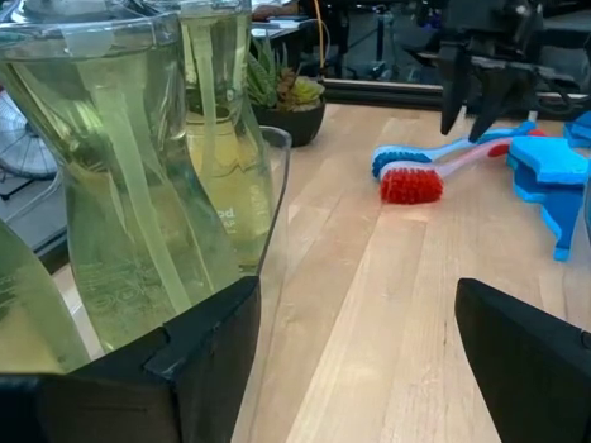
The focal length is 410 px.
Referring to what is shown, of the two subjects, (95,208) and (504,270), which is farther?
(504,270)

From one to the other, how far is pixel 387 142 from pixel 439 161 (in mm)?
94

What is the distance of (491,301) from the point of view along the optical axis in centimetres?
8.8

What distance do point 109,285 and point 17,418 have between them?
0.498ft

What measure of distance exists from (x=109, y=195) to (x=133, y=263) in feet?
0.107

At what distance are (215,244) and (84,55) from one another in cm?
9.7

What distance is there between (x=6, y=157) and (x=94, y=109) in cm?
290.6

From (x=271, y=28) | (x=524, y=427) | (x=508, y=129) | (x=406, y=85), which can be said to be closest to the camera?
(x=524, y=427)

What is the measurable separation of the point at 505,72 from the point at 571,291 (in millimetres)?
218

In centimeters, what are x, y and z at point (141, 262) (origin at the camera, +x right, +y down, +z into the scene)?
(-6.5, 1.7, 17.7)

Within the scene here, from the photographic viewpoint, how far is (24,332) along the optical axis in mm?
184

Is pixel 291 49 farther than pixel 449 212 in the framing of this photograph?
Yes

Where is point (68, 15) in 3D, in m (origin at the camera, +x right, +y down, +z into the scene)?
(-0.073, -0.067, 0.137)

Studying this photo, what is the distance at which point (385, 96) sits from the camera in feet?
2.309

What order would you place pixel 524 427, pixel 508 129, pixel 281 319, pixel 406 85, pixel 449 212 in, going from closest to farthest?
pixel 524 427
pixel 281 319
pixel 449 212
pixel 508 129
pixel 406 85

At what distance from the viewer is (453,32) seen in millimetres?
391

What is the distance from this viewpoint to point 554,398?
67 millimetres

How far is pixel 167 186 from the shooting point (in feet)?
0.563

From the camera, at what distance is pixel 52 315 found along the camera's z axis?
19.4 centimetres

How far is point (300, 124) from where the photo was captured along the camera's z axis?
0.529 metres

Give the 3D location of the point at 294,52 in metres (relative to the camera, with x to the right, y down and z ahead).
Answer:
(-0.003, -0.927, 2.257)

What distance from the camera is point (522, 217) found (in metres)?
0.382

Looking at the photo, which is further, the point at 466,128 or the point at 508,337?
the point at 466,128
